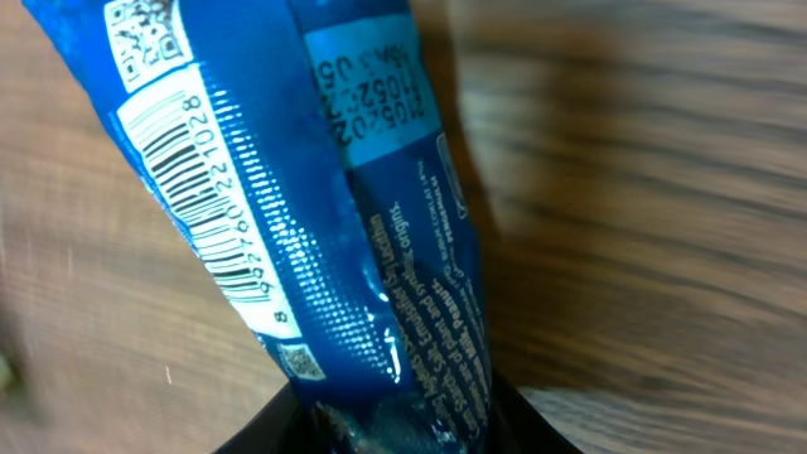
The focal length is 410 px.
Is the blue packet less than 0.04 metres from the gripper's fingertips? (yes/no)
no

